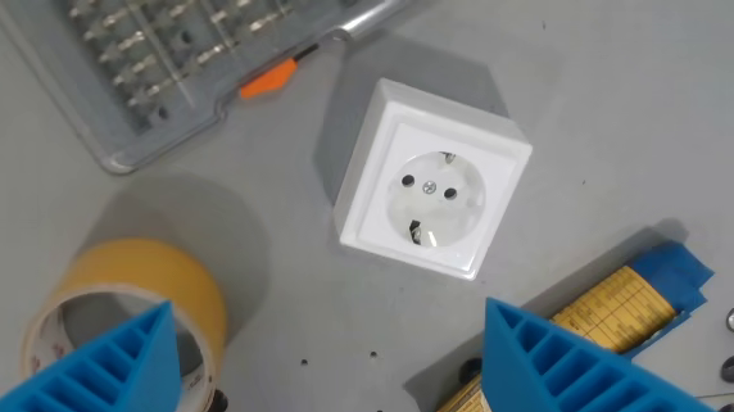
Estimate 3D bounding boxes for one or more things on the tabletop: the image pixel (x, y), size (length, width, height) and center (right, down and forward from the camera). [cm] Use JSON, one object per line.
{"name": "white power socket", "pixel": [430, 180], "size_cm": [6.3, 6.2, 5.0], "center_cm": [2.4, -1.3, 33.8]}

